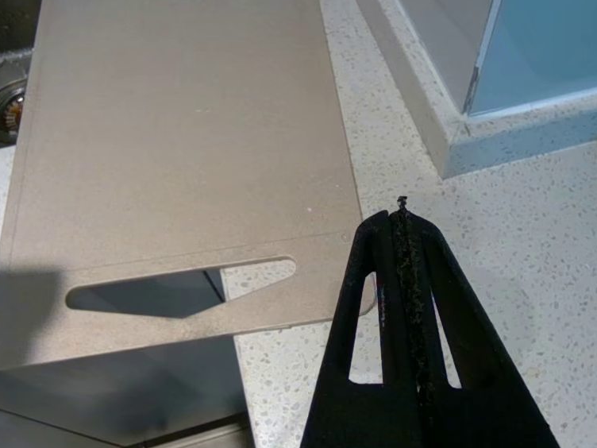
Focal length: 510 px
How far is pixel (567,87) away from the board at (179,149)?
About 275 mm, straight-line.
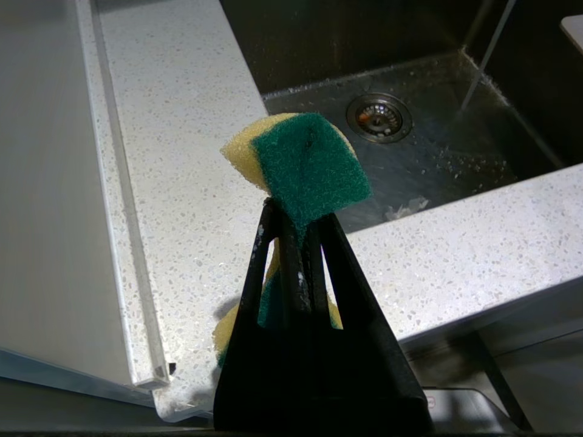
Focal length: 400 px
How far is the speckled countertop at (188,181) away from pixel (522,119)?
About 622 mm, straight-line.
